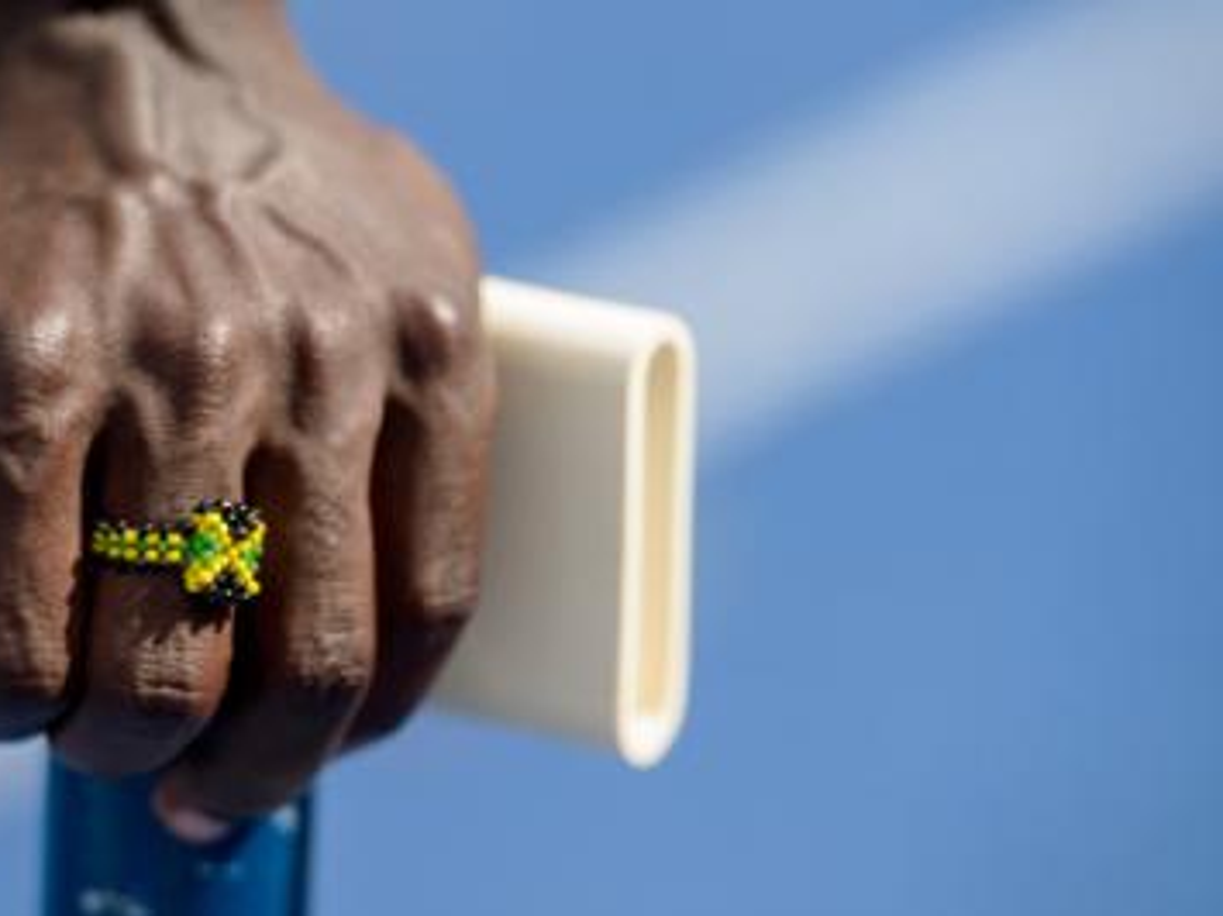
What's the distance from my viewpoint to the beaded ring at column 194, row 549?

The depth is 0.941 m.

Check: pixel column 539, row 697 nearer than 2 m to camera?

yep

